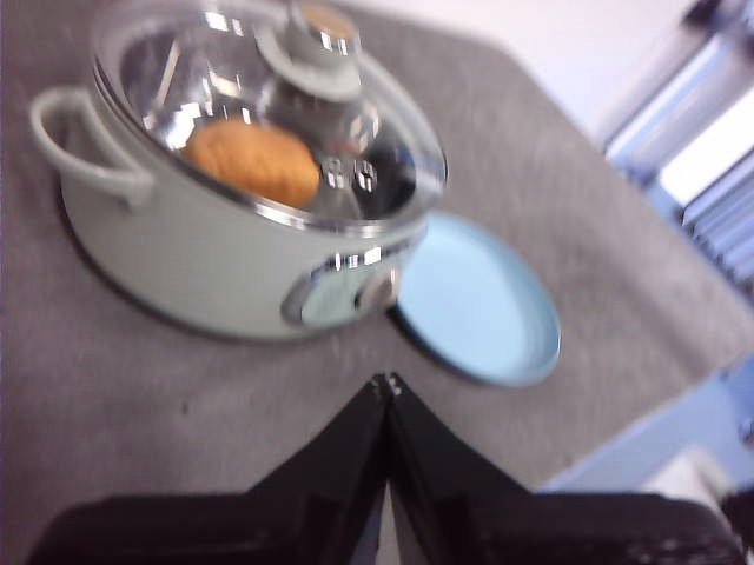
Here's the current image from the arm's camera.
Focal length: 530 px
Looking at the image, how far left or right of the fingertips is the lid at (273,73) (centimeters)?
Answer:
7.0 centimeters to the left, approximately.
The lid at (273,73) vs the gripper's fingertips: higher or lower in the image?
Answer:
In the image, the lid at (273,73) appears higher than the gripper's fingertips.
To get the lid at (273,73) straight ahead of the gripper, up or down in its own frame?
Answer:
Go up.
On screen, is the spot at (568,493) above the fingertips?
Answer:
No.
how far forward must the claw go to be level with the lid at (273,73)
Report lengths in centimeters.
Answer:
24.8 centimeters more.
